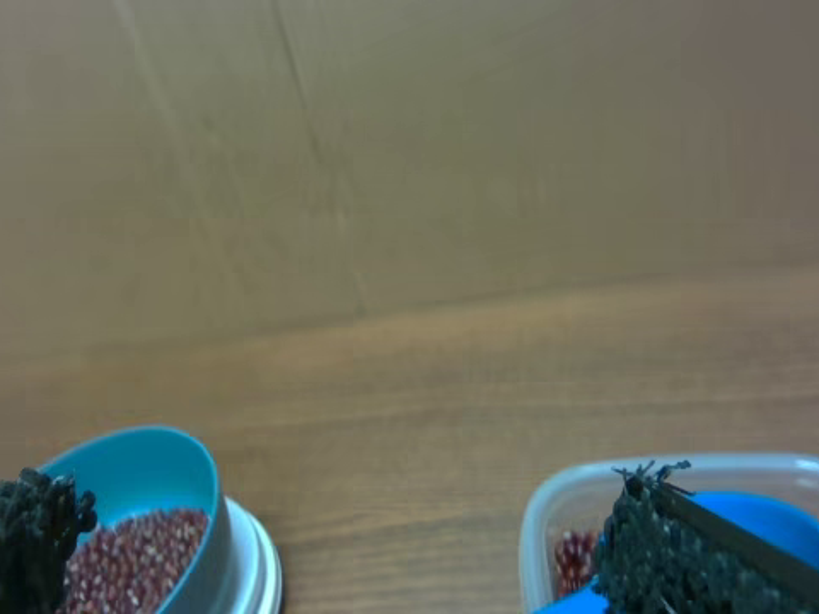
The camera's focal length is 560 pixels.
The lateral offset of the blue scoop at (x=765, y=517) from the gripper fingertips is 182 millimeters right.
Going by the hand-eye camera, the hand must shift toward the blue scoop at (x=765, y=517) down.
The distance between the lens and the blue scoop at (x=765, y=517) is 240 millimeters.
